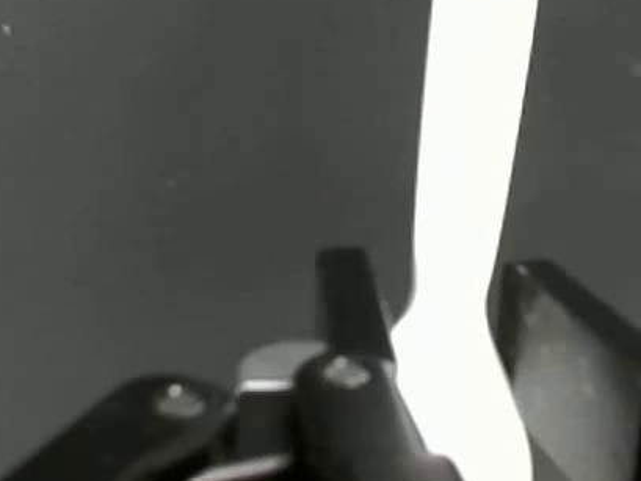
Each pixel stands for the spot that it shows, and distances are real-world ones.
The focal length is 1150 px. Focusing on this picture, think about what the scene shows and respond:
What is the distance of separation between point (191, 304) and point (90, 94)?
0.180ft

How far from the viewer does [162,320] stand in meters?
0.257

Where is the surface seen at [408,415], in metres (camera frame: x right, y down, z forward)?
(0.009, 0.018, 0.119)

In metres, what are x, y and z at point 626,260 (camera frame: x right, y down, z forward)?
(0.066, 0.004, 0.254)

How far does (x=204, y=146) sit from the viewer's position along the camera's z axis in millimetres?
235

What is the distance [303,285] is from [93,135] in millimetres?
57

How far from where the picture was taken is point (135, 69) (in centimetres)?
22.5

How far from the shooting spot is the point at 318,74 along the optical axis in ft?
0.746

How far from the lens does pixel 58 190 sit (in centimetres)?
23.9

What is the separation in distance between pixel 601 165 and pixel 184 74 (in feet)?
0.288

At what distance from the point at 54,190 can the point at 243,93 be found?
0.151 ft

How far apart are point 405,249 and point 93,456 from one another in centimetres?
14.6

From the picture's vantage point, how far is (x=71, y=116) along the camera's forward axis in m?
0.230

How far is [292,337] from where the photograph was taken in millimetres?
261

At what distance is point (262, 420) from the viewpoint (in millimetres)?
126

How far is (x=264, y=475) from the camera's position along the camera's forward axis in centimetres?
12.0

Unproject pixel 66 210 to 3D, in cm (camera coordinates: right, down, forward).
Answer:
(-5.4, -0.6, 24.1)
